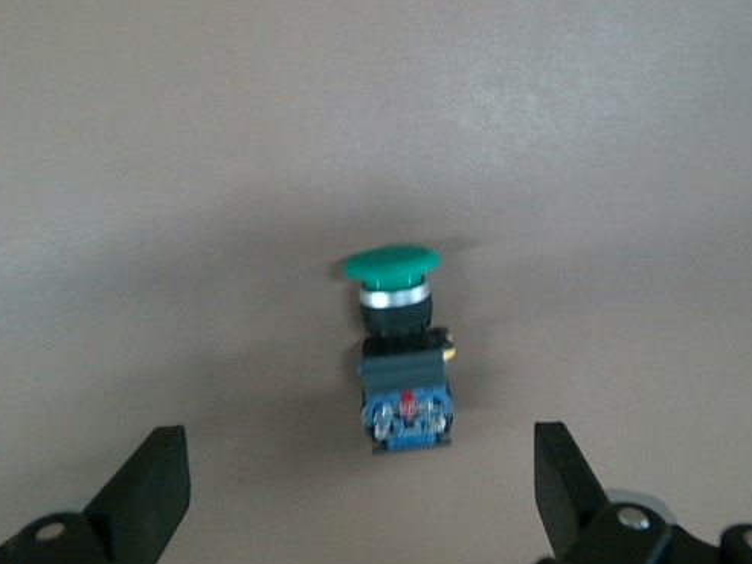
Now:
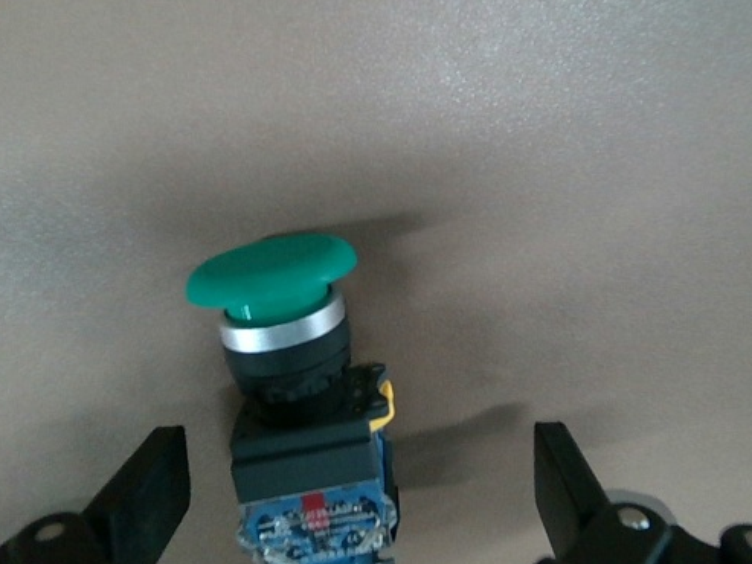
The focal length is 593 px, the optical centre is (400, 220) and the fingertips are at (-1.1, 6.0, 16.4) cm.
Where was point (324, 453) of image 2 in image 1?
[413, 370]
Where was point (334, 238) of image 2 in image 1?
[421, 248]
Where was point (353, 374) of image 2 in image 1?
[429, 331]
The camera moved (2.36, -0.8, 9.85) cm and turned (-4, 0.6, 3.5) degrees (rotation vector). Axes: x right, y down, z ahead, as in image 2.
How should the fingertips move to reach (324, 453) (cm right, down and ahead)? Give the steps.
Match in image 1: (413, 370)
Lens distortion: small
Without the rotation = (413, 370) rotated by (4, -0.6, -3.5) degrees = (414, 326)
Parallax in y = 326 - 453 = -127 px
Pixels from centre = 326 - 220 = 106 px
Depth = (focal length * move down - pixels from centre * move ahead) / parallax = (593 * (-0.8) - 106 * 9.85) / (-127) = (-474.4 - 1044.1) / (-127) = -1518.5 / (-127) = 12.0 cm
Right of the camera = (x - centre x) * depth / focal length = (324 - 400) * 12.0 / 593 = -1.5 cm
Down from the camera = (y - centre y) * depth / focal length = (453 - 220) * 12.0 / 593 = 4.7 cm
From the fingertips = (right, down, depth) - fingertips = (-1.5, 4.7, 12.0) - (-1.1, 6.0, 16.4) = (-0.4, -1.3, -4.4) cm
Between the fingers? maybe
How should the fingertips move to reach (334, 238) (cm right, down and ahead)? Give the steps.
Match in image 1: (421, 248)
Lens distortion: small
Without the rotation = (421, 248) rotated by (4, -0.6, -3.5) degrees = (415, 205)
Parallax in x = 415 - 334 = 81 px
Pixels from centre = 415 - 400 = 15 px
Depth = (focal length * move right - pixels from centre * move ahead) / parallax = (593 * 2.36 - 15 * 9.85) / 81 = (1399.48 - 147.75) / 81 = 1251.73 / 81 = 15.5 cm
Right of the camera = (x - centre x) * depth / focal length = (334 - 400) * 15.5 / 593 = -1.7 cm
Down from the camera = (y - centre y) * depth / focal length = (238 - 220) * 15.5 / 593 = 0.5 cm
From the fingertips = (right, down, depth) - fingertips = (-1.7, 0.5, 15.5) - (-1.1, 6.0, 16.4) = (-0.6, -5.5, -0.9) cm
Between the fingers? no
